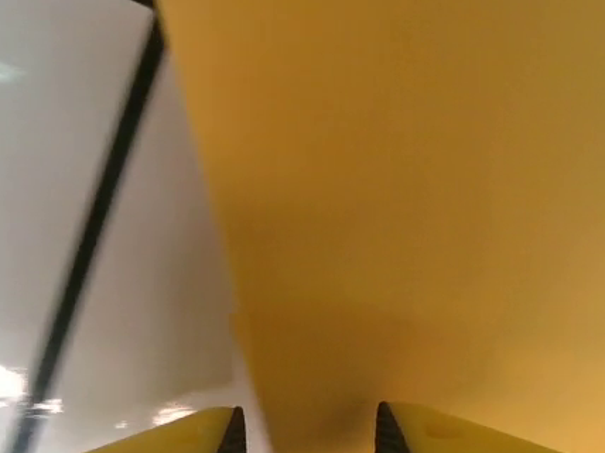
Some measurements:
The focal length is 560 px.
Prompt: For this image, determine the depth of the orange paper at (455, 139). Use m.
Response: about 0.108 meters

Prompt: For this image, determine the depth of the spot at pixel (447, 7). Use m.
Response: about 0.101 meters

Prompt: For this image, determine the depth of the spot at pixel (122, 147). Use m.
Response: about 0.091 meters

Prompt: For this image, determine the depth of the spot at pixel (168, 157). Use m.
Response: about 0.094 meters

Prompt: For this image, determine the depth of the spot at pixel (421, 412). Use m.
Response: about 0.084 meters

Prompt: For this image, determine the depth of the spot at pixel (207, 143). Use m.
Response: about 0.095 meters

